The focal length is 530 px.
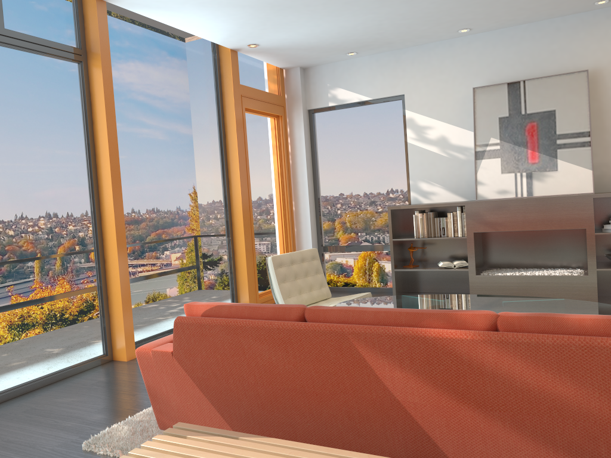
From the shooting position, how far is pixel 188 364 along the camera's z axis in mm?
2451

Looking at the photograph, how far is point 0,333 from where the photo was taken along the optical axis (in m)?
3.85

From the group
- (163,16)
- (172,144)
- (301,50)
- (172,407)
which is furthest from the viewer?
(301,50)

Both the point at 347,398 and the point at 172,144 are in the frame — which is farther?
the point at 172,144

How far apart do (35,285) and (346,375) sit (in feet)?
9.97

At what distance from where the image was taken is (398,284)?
21.1ft

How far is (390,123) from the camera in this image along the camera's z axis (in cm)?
697

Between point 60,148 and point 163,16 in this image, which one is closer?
point 60,148

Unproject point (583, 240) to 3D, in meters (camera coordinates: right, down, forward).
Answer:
(2.82, 0.16, 5.36)

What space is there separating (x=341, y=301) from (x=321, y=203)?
3.05 metres

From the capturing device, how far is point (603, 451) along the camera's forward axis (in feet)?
5.63

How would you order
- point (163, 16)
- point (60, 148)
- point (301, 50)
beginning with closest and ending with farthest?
1. point (60, 148)
2. point (163, 16)
3. point (301, 50)

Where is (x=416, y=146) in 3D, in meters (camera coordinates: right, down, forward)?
(1.41, -1.00, 6.76)

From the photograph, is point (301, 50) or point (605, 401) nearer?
point (605, 401)

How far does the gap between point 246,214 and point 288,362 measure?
431 cm

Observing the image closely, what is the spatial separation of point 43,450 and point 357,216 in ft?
16.5

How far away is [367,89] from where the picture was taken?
23.0ft

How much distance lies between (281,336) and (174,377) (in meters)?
0.68

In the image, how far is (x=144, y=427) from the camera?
3.12m

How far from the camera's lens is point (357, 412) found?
210 cm

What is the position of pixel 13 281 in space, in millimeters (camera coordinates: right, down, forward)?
(-2182, 429, 3952)

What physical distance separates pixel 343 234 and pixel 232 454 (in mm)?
5487

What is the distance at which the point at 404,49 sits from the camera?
6734mm
